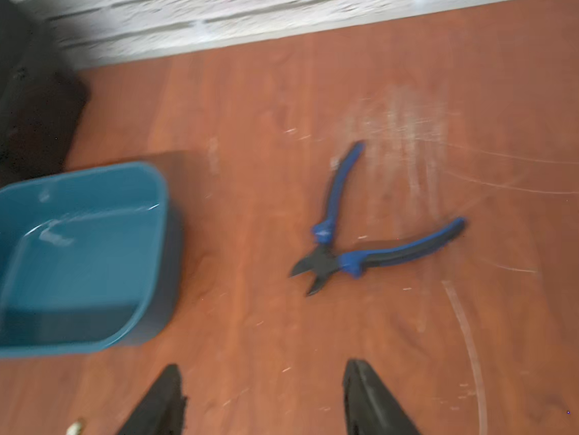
By how much does the camera's distance to the spot at pixel x=65, y=33 exceed its distance to the spot at pixel x=294, y=263, in centimeters? Tell me briefly.
16.8 centimetres more distance.

what's the real distance the spot at pixel x=366, y=18 to the storage box at x=51, y=259
Use centimeters. Tell me briefly.
approx 48.4 centimetres

How far is the spot at pixel x=569, y=9 from me, looking through this camera, in centimeters? Tell me briefly.
Looks like 37.9 centimetres.

Can you tell how far the storage box at x=51, y=259 is from the camera, in centimeters? Tell me briefly.
Roughly 38.7 centimetres from the viewpoint.

Report the depth value at the spot at pixel x=44, y=51. Use centimeters. Tell me briefly.
Depth: 41.0 centimetres.

Let me know the depth of the spot at pixel x=366, y=18. Use centimeters. Tell me briefly.
Somewhere near 44.5 centimetres.

what is distance of the spot at pixel x=79, y=240 to the camera
Use centimeters. Tell me briefly.
The depth is 38.9 centimetres.

How much distance separates the camera from the spot at pixel x=131, y=219, in centimeters? Tell me briefly.
About 38.6 centimetres from the camera.

